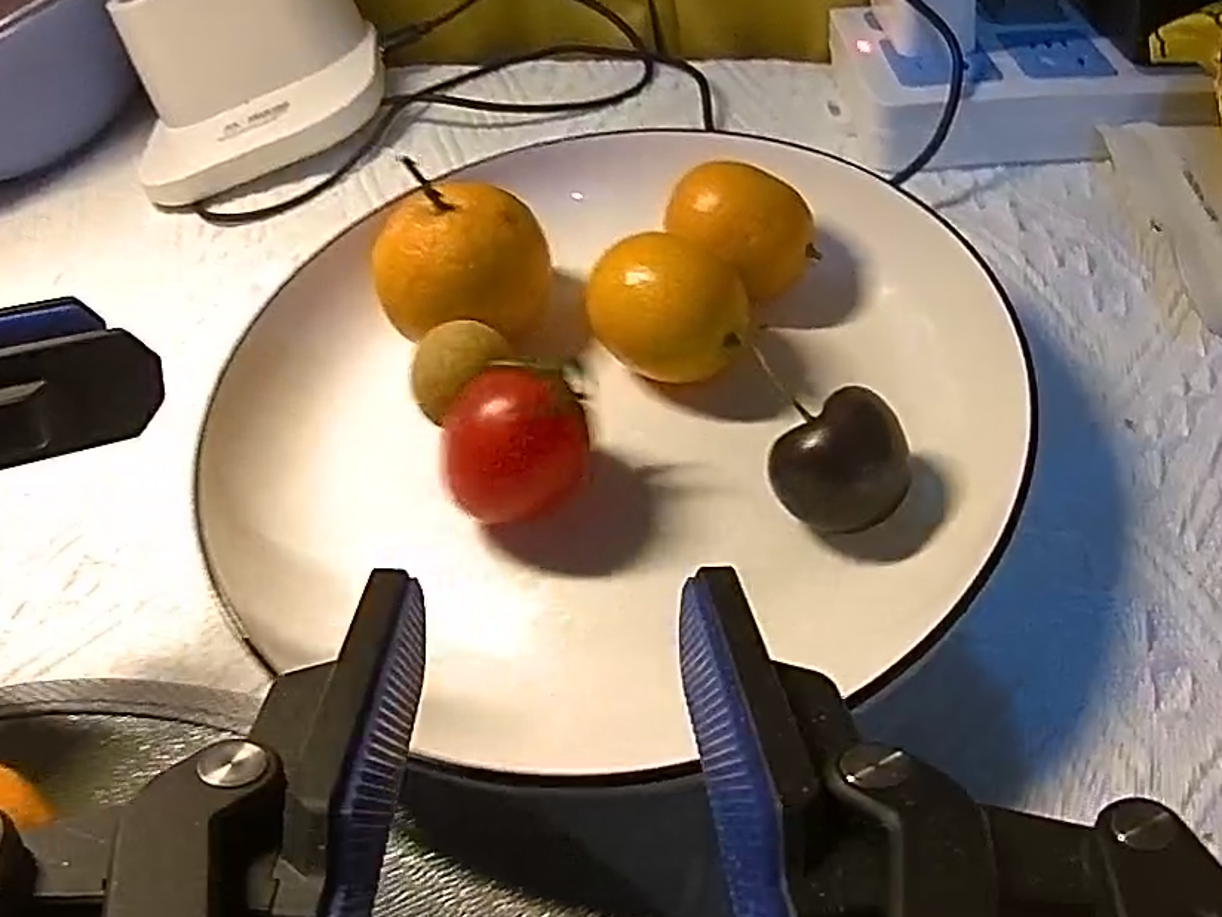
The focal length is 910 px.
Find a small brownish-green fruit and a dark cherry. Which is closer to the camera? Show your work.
Small brownish-green fruit: at (450, 362), depth ≈ 19.1 cm
Dark cherry: at (837, 480), depth ≈ 16.2 cm
Comparison: 16.2 < 19.1
Answer: dark cherry
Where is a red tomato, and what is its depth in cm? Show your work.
Location: (512, 444)
Opposite edges: (498, 364), (529, 520)
Size in the image = √((529 - 498)² + (520 - 364)²) = 159 px
Actual size ≈ 3.1 cm
Distance = focal length × actual size / size in the image = 910 × 3.1 / 159 = 17.7 cm
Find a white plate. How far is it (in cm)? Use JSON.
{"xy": [949, 557], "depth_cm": 14.8}
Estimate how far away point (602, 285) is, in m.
0.20
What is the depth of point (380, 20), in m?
0.37
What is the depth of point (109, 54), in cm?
34.5
